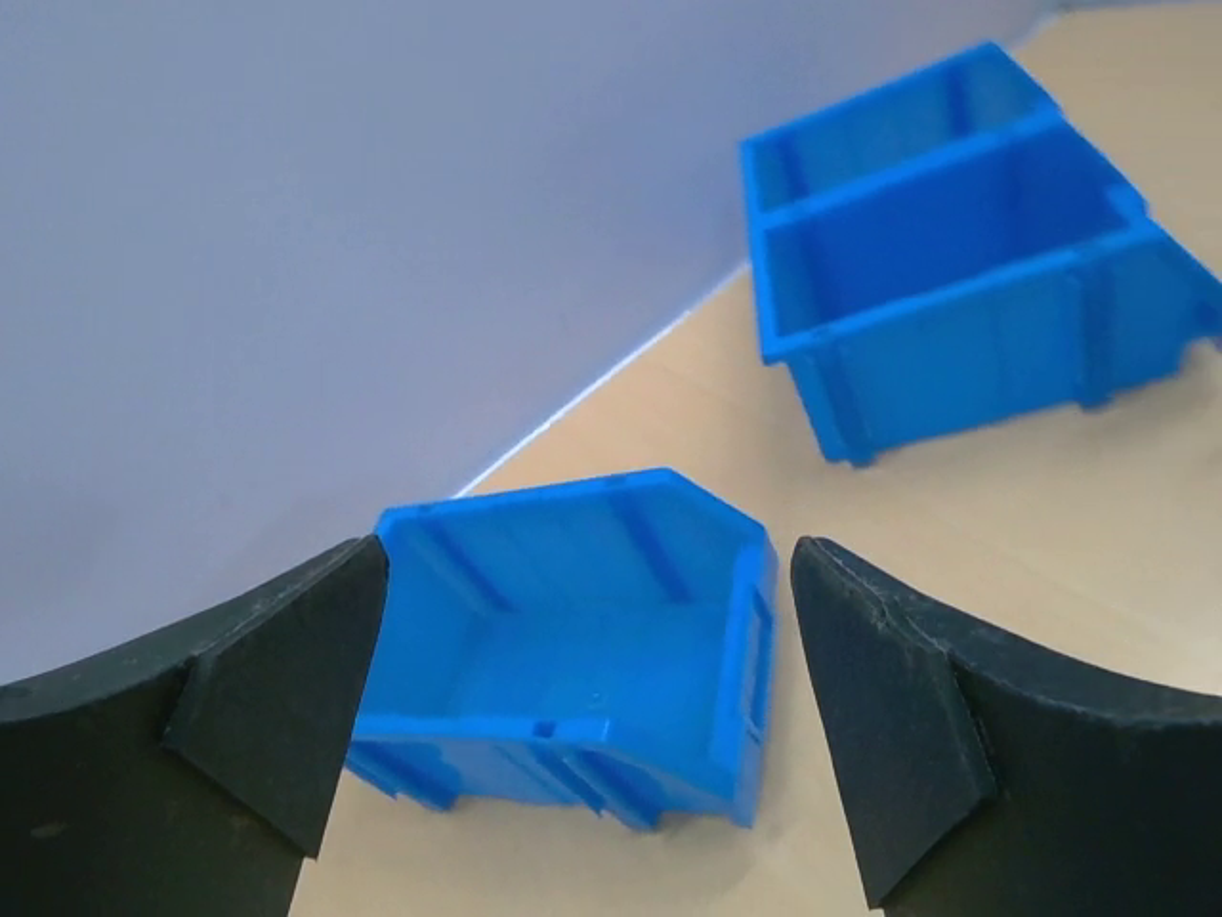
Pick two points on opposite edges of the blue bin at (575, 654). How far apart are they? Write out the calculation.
Actual size ≈ 17.1 cm
Opposite edges: (552, 802), (582, 483)
Size in the image = sqrt((582 - 552)^2 + (802 - 483)^2) = 320 px
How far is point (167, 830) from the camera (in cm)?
7.9
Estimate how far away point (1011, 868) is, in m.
0.071
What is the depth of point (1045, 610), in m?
0.372
